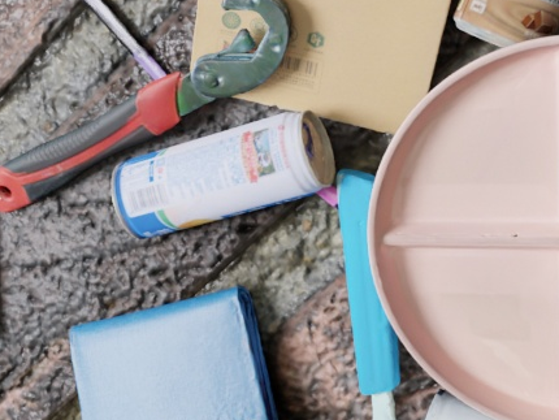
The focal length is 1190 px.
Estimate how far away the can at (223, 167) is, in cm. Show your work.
Edge pixels: (114, 205), (330, 144)
Actual span ≈ 14.1 cm
Span in pixels = sqrt((330 - 114)^2 + (205 - 144)^2) = 224 px
Depth = focal length * actual span / span in pixels = 1190 * 14.1 / 224 = 74.9 cm
